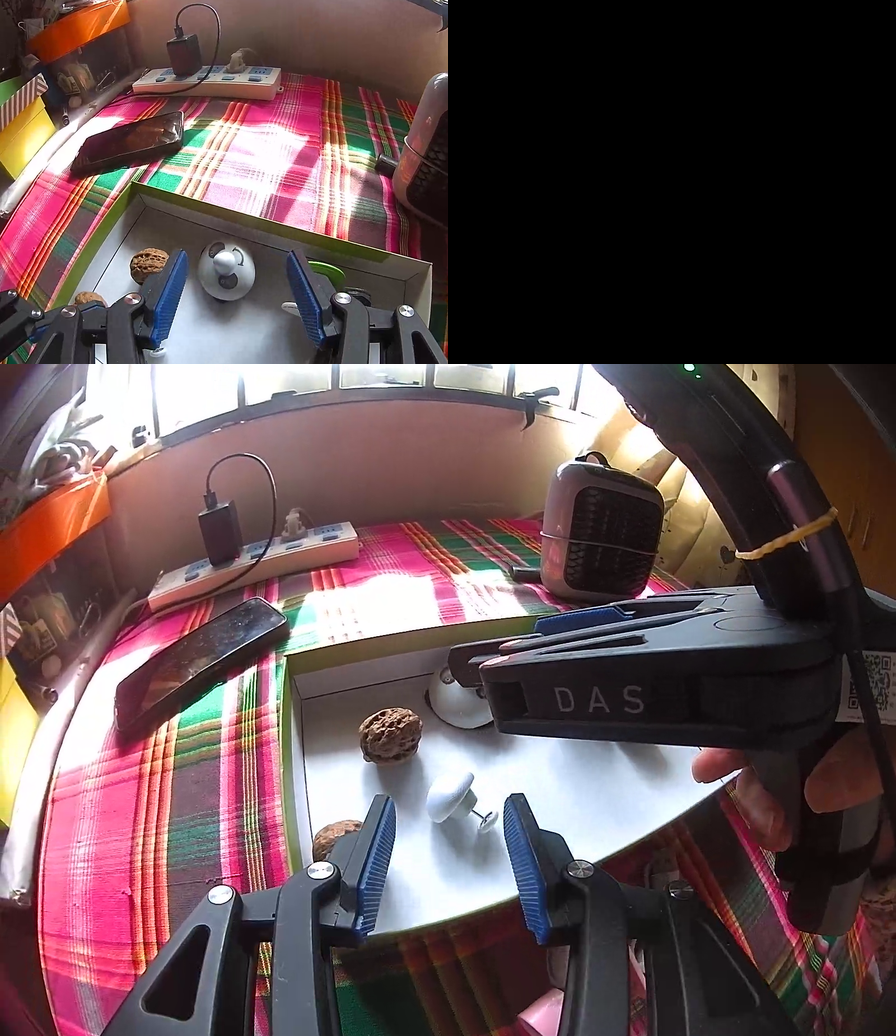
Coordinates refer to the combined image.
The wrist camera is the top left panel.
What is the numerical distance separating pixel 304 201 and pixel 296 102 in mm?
174

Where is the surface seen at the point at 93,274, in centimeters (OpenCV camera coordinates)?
(-10.7, 7.2, 15.1)

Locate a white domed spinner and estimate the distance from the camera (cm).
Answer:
[226,271], 13.3 cm

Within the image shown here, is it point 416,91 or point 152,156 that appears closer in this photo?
point 152,156

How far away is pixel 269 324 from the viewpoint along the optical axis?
0.411 feet

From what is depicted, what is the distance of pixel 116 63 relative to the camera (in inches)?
17.90

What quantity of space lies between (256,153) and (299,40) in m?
0.289

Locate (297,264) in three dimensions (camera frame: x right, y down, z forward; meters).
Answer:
(0.035, 0.039, 0.099)

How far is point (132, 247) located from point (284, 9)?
446 millimetres

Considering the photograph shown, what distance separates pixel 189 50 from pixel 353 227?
329 mm

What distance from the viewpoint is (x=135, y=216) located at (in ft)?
0.627

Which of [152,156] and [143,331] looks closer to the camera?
[143,331]

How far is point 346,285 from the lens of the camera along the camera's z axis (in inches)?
5.18

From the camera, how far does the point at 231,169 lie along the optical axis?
22.1cm

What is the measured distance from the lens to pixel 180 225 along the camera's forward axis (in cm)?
18.5

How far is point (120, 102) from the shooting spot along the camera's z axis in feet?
1.263

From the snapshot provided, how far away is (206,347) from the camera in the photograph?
0.120 meters

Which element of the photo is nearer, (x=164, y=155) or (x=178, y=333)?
(x=178, y=333)
